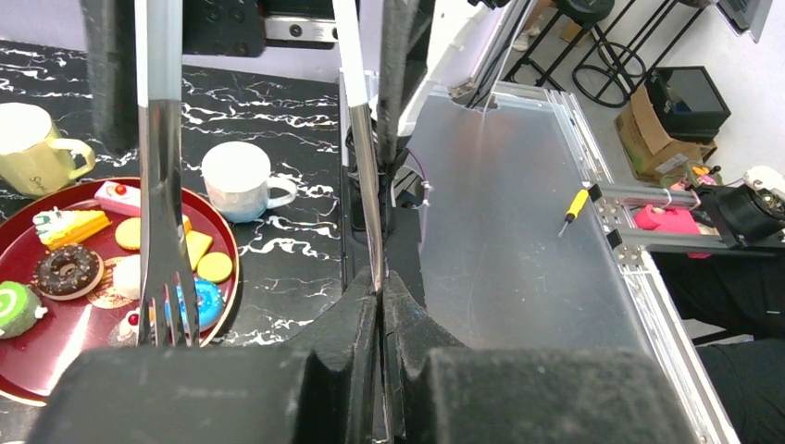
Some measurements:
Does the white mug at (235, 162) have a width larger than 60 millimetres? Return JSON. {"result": true}
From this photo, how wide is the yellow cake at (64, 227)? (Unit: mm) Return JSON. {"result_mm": 41}
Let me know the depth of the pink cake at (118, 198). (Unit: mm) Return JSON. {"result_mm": 531}
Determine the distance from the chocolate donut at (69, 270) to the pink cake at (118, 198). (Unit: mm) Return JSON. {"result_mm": 107}
